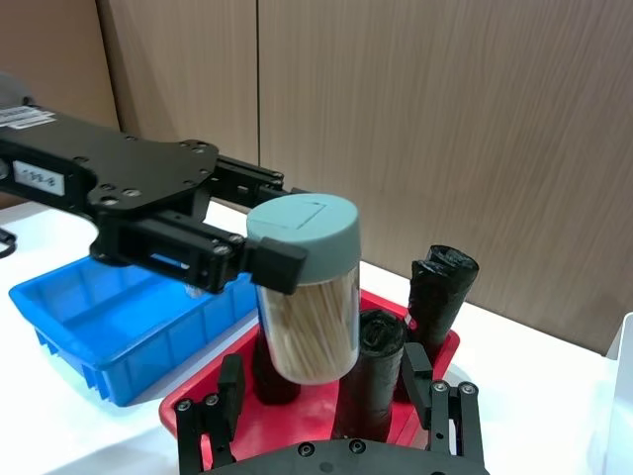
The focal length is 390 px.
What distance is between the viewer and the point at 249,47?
0.607 metres

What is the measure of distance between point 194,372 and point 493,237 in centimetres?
40.2

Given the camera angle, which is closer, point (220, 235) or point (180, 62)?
point (220, 235)

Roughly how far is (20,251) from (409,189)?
1.978 ft

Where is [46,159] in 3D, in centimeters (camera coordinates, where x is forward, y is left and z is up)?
(15.2, 10.6, 3.1)

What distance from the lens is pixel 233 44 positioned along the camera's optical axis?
621 millimetres

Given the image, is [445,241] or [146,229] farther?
[445,241]

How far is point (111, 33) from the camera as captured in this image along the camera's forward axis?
0.772m

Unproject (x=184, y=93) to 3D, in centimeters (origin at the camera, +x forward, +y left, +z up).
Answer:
(72.6, 24.4, 27.1)

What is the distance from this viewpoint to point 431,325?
36.0cm

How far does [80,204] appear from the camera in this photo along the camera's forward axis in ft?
0.520

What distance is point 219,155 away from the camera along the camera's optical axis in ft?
0.695

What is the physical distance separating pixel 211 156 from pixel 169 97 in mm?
648

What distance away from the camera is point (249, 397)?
1.293 ft

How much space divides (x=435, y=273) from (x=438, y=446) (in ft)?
0.772

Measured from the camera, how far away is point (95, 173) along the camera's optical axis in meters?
0.149

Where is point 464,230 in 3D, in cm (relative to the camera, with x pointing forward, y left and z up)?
(52.6, -20.2, 1.1)

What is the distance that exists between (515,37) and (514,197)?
179mm

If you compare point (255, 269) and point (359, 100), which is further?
point (359, 100)

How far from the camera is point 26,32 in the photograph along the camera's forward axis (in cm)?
67.6

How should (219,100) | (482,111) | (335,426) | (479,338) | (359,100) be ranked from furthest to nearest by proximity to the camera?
(219,100) → (359,100) → (479,338) → (482,111) → (335,426)

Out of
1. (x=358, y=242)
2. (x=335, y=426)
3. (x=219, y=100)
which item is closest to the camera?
(x=358, y=242)

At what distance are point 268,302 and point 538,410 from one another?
0.381 m
